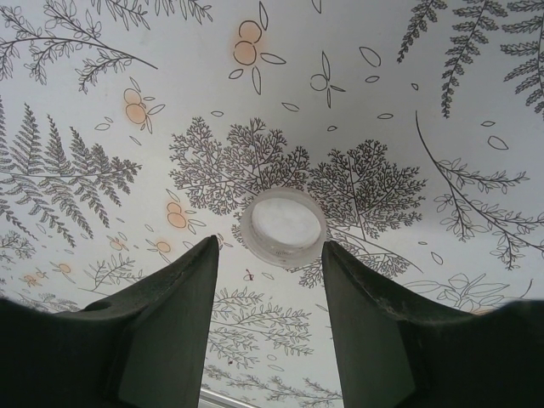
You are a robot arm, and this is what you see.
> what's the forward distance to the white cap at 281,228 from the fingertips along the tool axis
1.9 cm more.
